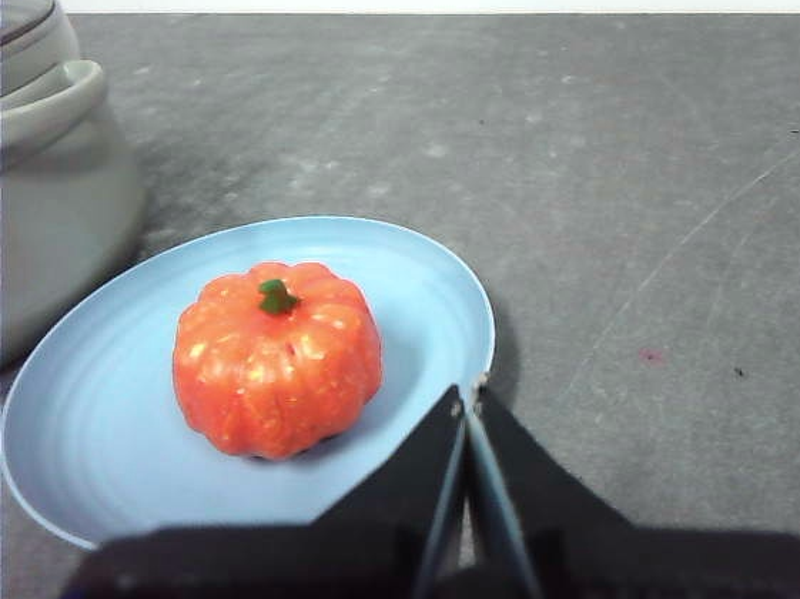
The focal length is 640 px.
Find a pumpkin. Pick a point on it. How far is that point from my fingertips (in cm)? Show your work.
Where the fingertips would meet: at (467, 401), depth ≈ 13.4 cm
Pumpkin: at (278, 360), depth ≈ 22.6 cm
Forward = object depth - fingertip depth = 22.6 - 13.4 = 9.2 cm
Right of the fingertips ≈ -6.6 cm
Down from the fingertips ≈ 0.3 cm
Distance = √(forward² + right² + down²) = √(9.2² + (-6.6)² + 0.3²) = 11.3 cm
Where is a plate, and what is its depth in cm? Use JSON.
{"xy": [100, 424], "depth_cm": 27.3}
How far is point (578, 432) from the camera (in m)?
0.261
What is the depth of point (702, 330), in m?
0.301
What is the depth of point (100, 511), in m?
0.235
